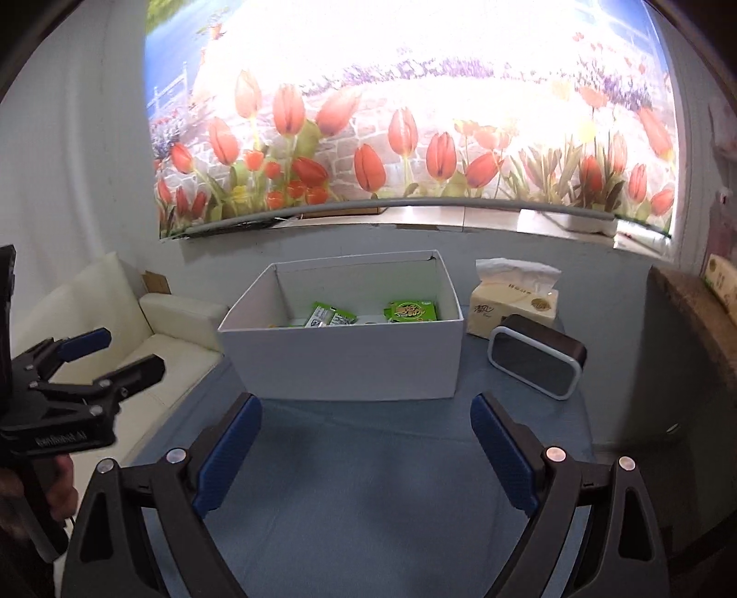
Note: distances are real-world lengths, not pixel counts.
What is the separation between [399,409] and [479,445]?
0.11 m

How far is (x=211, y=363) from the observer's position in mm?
890

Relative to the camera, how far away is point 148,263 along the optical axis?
103.0 centimetres

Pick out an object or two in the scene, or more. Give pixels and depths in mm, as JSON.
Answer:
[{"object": "box", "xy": [341, 363], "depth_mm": 320}]

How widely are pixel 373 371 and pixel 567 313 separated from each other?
19.42 inches

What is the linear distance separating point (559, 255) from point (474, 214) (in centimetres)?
22.4

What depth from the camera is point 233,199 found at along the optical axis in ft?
2.04

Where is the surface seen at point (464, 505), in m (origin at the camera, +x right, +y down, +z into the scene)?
(0.099, 0.184, 0.220)

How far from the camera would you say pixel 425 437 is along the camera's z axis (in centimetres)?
29.9

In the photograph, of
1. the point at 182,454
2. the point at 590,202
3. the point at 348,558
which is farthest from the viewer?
the point at 590,202

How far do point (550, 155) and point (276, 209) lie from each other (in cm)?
60.5

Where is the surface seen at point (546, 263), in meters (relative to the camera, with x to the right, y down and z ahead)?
(0.375, -0.111, 0.488)

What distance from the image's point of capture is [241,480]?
0.27 metres

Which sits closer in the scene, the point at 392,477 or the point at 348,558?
the point at 348,558

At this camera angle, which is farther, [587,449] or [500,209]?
[500,209]

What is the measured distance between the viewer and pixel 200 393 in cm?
38.9

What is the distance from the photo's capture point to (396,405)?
0.34m

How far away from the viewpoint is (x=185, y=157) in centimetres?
57.3
